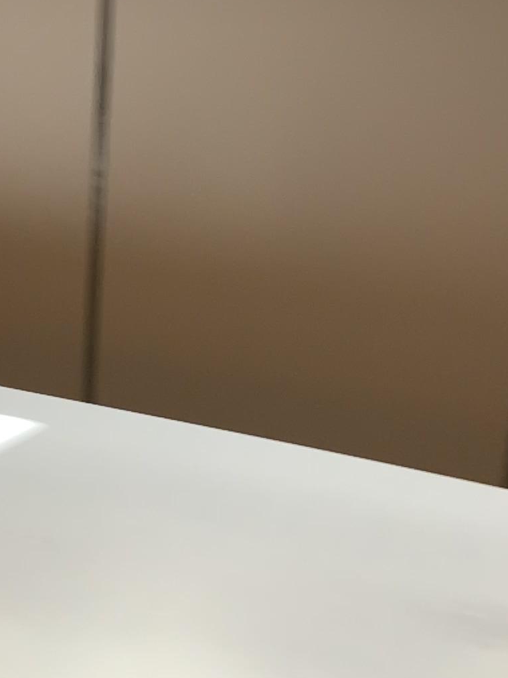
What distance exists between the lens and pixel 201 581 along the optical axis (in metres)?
1.57

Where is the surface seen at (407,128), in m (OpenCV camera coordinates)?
(0.39, -0.54, 2.74)

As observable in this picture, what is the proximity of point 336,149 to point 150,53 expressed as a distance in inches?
22.5

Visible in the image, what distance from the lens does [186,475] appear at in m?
1.90

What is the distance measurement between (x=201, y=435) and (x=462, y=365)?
1.05 m

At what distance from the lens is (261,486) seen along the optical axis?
6.17 ft

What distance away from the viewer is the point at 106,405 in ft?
10.4

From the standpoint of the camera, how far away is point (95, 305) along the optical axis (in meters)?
3.11

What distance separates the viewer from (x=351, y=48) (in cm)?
271

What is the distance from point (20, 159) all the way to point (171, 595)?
72.0 inches

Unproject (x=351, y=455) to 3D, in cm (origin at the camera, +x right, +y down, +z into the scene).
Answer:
(27, 32, 300)

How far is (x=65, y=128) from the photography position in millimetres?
2969

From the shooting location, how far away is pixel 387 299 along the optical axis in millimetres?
2887

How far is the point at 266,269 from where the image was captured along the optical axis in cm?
295

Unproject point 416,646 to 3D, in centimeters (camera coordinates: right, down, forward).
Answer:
(21, 40, 146)
